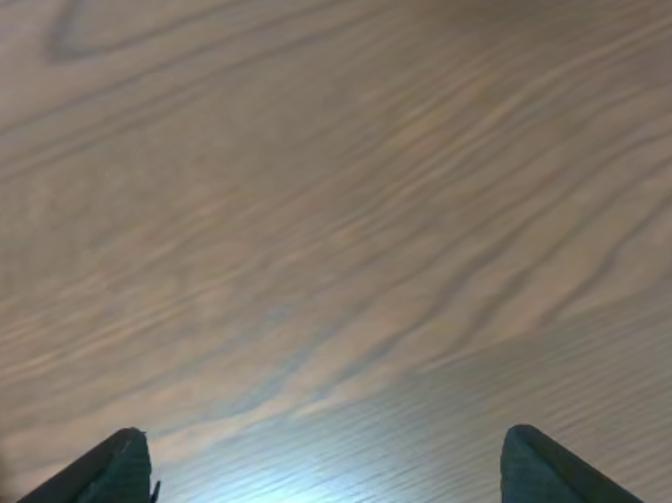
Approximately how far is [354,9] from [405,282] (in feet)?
0.502

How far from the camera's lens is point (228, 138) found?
31.4cm

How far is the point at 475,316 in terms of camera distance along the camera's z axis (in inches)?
11.47

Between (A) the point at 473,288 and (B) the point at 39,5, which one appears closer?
(A) the point at 473,288

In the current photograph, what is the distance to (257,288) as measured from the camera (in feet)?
1.009

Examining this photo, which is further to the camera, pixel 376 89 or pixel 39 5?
pixel 39 5

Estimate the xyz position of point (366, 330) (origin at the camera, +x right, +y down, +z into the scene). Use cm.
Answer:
(1.6, 4.3, 29.8)

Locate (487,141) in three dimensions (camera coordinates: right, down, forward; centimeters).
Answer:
(7.9, -5.8, 29.5)

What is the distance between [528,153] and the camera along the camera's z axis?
0.292m

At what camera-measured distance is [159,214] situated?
31.7 cm

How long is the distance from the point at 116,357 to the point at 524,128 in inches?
10.27

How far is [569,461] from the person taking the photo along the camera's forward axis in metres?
0.078

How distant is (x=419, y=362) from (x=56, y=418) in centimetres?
21.6

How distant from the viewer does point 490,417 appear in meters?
0.288

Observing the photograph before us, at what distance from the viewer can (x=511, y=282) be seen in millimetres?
290

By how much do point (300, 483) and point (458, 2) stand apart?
27.5 centimetres

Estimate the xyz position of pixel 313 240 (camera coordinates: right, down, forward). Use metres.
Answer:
(-0.012, -0.006, 0.305)

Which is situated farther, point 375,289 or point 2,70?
point 2,70

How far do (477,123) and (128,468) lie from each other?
0.849ft

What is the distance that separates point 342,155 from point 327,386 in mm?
127

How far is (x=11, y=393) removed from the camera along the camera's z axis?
325 mm
